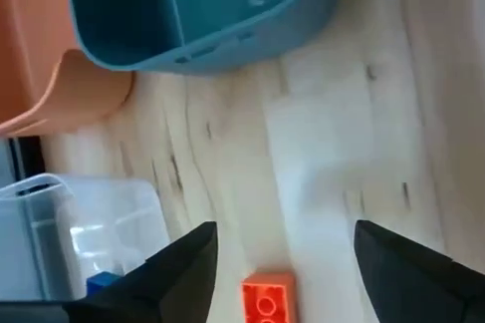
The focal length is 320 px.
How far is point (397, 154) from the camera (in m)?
0.20
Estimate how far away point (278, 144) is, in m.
0.22
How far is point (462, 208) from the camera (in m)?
0.19
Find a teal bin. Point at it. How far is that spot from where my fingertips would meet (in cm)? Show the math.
Where the fingertips would meet: pixel (285, 238), depth ≈ 11.0 cm
Teal bin: pixel (174, 35), depth ≈ 23.7 cm
Ahead = object depth − fingertip depth = 23.7 − 11.0 = 12.7 cm
Right of the fingertips ≈ -7.0 cm
Down from the fingertips ≈ -12.7 cm
Straight-line distance = √(ahead² + right² + down²) = √(12.7² + (-7.0)² + (-12.7)²) = 19.3 cm
